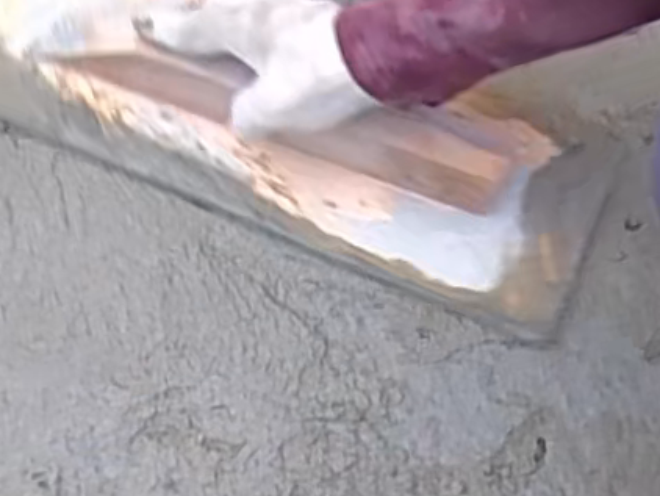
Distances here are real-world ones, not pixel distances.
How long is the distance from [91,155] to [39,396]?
16.9 centimetres

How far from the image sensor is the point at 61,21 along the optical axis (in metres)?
0.639

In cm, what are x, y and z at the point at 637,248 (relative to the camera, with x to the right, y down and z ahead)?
(20.4, 0.1, 58.7)

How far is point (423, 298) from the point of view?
57.4cm

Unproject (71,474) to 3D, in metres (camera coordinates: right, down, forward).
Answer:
(-0.162, 0.142, 0.532)

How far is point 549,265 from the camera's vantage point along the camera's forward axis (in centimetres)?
57.4

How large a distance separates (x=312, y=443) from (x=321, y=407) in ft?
0.078

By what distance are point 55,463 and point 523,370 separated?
11.95 inches

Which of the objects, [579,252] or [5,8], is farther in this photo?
[5,8]

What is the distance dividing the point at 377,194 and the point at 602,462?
0.737ft

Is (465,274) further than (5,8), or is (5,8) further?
(5,8)

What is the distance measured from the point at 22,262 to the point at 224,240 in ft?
0.447

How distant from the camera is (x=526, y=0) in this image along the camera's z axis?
1.519ft

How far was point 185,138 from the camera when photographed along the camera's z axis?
608mm

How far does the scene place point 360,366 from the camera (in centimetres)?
55.7

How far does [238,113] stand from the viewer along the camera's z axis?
0.554 metres

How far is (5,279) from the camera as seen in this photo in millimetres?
581

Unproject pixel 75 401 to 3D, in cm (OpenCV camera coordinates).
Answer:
(-16.3, 9.9, 54.8)

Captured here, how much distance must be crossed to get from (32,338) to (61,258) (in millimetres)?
57

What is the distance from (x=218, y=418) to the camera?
0.545m
